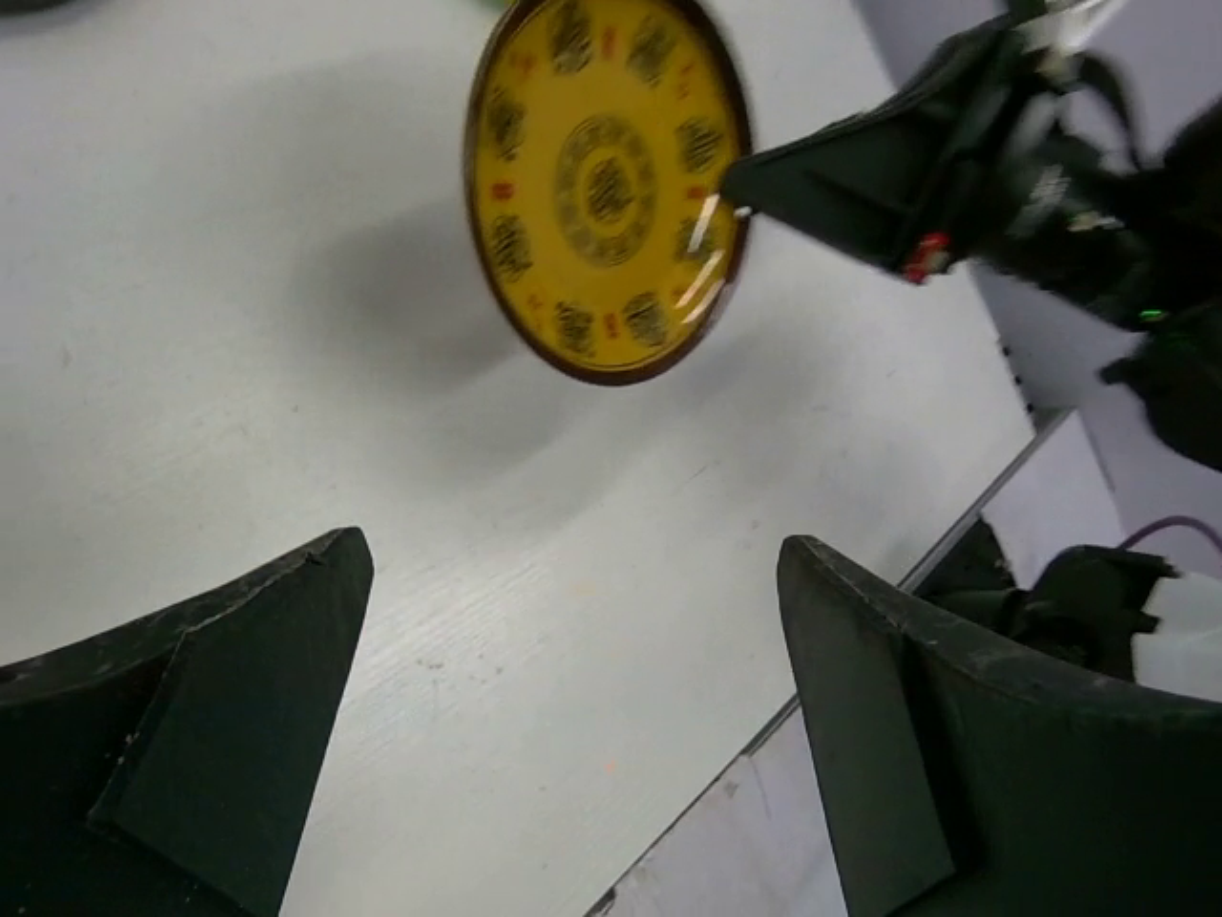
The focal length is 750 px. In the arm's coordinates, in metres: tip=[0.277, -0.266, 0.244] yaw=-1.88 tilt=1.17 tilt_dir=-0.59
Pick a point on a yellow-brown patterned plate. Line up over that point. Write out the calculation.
Yellow-brown patterned plate: at (608, 125)
Where the gripper would land: (316, 587)
Error right in the image ~ 0.064 m
Error up in the image ~ 0.172 m
Image right, in the arm's axes = (cos(yaw), sin(yaw)) = (cos(-1.88), sin(-1.88)) = (-0.304, -0.953)
Image up, in the arm's axes = (-sin(yaw), cos(yaw)) = (0.953, -0.304)
Move = error right * image right + error up * image up = 0.064 * (-0.304, -0.953) + 0.172 * (0.953, -0.304) = (0.144, -0.113) m
Target = tip + move = (0.277, -0.266) + (0.144, -0.113) = (0.421, -0.379) m
Distance to move = sqrt(0.144**2 + (-0.113)**2) = 0.183 m
Lined up to begin with (within 0.02 m)? 0.183 >= 0.02, so no
